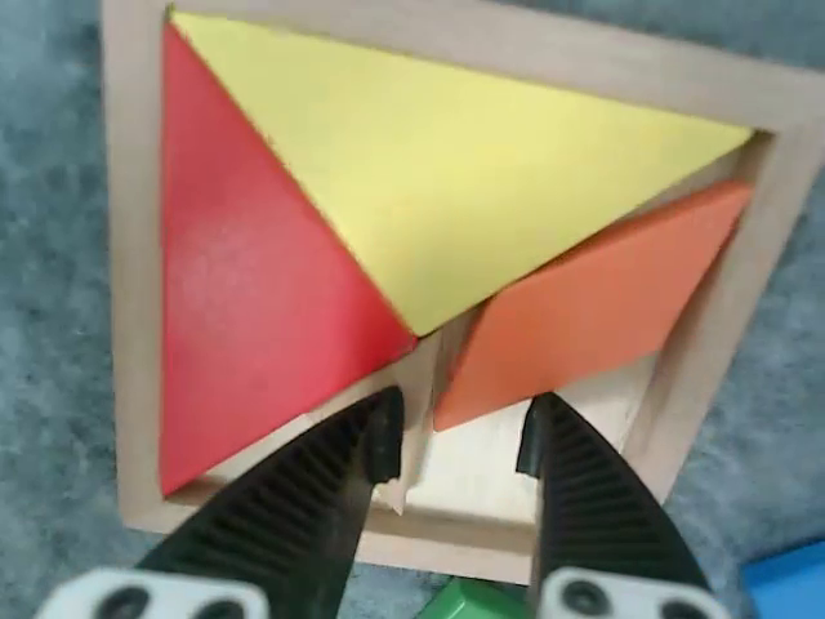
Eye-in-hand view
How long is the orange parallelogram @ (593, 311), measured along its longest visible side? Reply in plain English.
Around 7.7 centimeters long.
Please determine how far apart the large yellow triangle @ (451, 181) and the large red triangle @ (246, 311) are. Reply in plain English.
About 5.9 centimeters apart.
